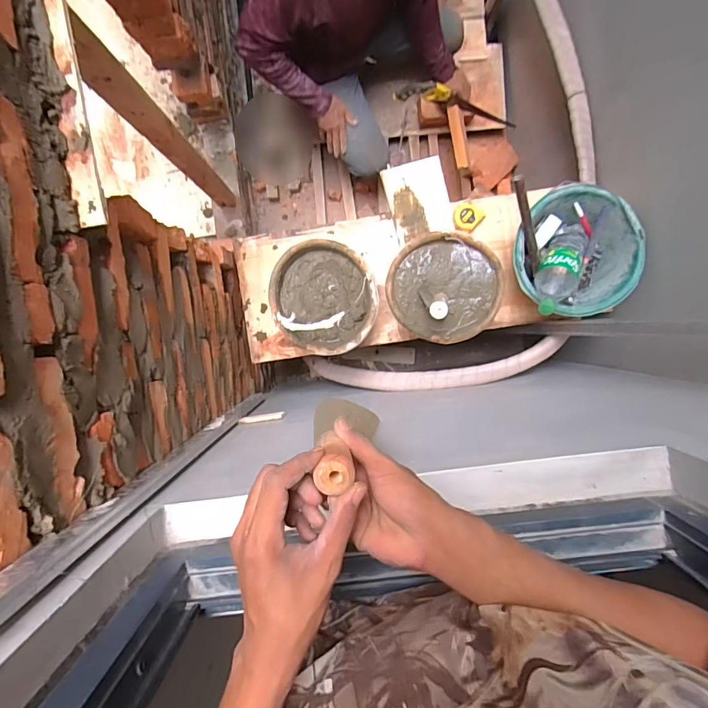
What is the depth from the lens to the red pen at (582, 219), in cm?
101.7
